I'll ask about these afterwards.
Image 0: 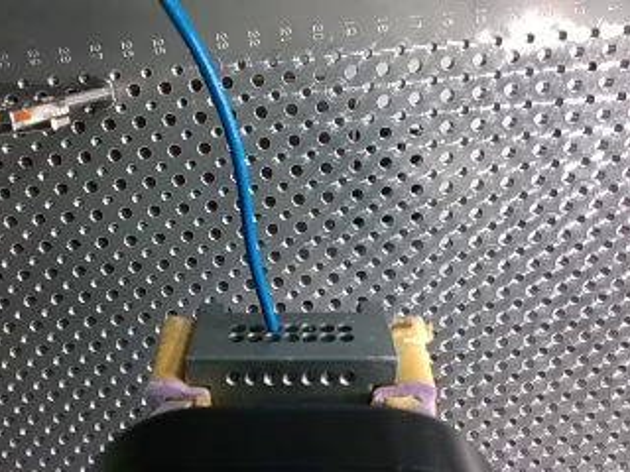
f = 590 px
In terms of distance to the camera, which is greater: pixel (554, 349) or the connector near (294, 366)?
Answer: pixel (554, 349)
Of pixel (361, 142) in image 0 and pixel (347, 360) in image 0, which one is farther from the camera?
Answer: pixel (361, 142) in image 0
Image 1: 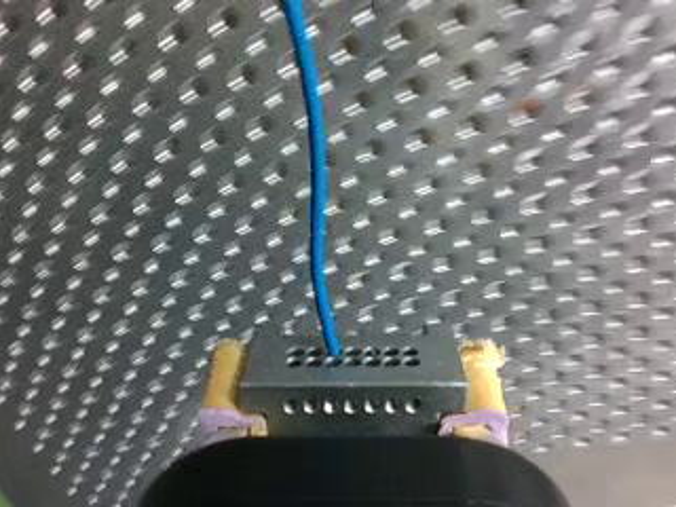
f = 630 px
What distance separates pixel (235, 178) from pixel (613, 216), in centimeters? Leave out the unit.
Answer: 15.8
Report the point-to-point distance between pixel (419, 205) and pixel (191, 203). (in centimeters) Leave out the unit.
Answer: 9.7
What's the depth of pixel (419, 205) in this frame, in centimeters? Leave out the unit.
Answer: 27.0
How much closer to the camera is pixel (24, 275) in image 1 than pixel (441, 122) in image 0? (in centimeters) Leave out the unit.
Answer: 9.1
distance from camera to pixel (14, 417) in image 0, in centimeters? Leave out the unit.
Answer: 45.1
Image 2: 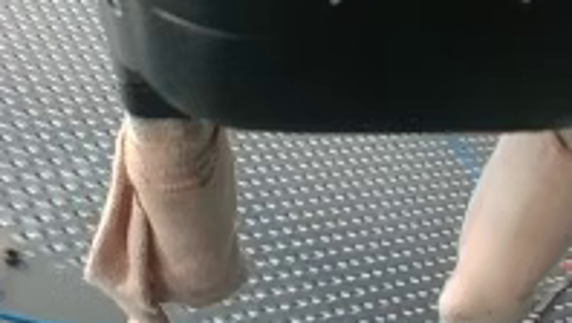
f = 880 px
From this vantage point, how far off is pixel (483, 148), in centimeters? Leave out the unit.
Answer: 90.3
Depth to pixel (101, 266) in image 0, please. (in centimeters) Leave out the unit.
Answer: 41.5
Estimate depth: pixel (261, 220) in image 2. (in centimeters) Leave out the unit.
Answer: 69.9
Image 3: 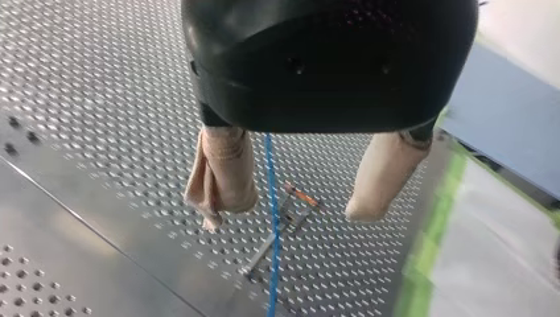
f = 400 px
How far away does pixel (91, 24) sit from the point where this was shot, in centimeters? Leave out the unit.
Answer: 67.0
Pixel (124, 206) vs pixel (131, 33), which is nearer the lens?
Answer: pixel (124, 206)
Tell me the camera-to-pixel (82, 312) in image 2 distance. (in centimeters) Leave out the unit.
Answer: 56.8
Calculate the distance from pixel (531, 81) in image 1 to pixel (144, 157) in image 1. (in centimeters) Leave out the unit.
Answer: 15.5
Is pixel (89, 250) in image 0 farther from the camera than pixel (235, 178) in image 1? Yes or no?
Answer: Yes.
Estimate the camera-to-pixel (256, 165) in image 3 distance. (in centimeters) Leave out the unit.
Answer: 62.3
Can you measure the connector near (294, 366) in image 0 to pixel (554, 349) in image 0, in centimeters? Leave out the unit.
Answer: 38.7
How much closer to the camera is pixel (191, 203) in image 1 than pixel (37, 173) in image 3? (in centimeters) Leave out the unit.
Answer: 19.2
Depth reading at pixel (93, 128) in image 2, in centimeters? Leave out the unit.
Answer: 71.6
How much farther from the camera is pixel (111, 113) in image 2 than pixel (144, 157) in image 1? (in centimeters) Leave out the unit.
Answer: 47.3
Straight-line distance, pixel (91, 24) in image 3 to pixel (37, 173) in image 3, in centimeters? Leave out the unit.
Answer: 32.2
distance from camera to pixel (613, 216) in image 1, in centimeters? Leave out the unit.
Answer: 26.4
